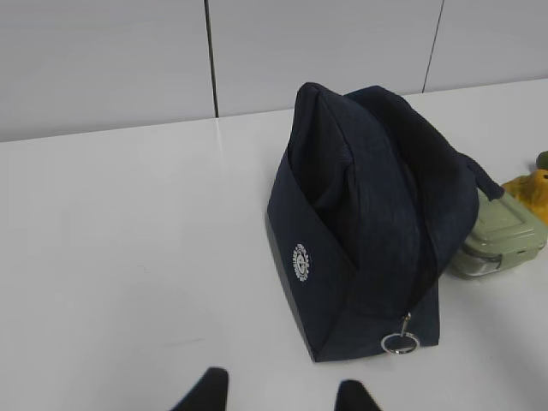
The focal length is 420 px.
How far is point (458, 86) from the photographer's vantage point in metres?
0.71

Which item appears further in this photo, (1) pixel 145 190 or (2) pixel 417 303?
(1) pixel 145 190

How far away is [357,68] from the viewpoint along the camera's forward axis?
25.53 inches

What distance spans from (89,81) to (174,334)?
14.68 inches

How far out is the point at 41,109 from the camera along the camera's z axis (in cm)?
58.3

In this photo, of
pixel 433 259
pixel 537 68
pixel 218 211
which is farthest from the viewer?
pixel 537 68

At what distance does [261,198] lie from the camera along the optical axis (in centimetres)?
49.1

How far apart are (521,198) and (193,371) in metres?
0.39

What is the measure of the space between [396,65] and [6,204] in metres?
0.57

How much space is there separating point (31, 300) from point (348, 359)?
11.91 inches

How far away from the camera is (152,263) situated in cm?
43.4

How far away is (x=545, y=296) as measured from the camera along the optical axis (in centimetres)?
39.0

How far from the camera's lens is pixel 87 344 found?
0.37m

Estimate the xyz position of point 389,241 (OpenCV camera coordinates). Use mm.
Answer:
(78, 33, 284)

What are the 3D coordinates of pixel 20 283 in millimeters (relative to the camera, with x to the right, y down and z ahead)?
(-252, 91, 422)

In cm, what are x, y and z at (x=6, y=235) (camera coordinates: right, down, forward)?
(-29.5, 4.8, 46.8)

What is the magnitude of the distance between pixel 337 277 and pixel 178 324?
161 mm

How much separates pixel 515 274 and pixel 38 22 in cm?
59.5

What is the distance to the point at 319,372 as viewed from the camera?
0.35 meters

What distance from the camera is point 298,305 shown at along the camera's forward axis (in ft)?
1.22

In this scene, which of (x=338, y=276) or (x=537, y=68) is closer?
(x=338, y=276)

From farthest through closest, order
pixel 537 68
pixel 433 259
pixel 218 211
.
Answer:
pixel 537 68 > pixel 218 211 > pixel 433 259

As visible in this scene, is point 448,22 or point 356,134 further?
point 448,22
